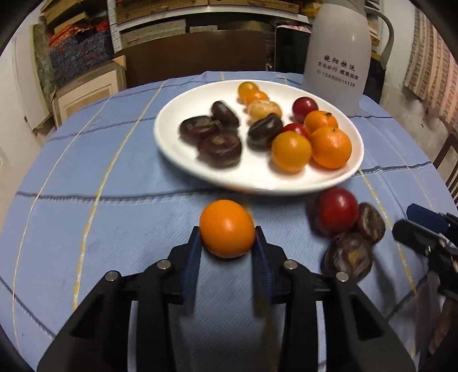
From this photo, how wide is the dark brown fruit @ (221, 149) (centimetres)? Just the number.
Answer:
4.0
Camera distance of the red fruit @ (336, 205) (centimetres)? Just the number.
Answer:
10.9
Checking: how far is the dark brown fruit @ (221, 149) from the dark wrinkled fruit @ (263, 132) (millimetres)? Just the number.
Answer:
45
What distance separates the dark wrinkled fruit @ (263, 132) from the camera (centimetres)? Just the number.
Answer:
16.3
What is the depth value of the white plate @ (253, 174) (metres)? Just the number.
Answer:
0.162
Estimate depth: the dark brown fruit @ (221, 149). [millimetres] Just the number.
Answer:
155
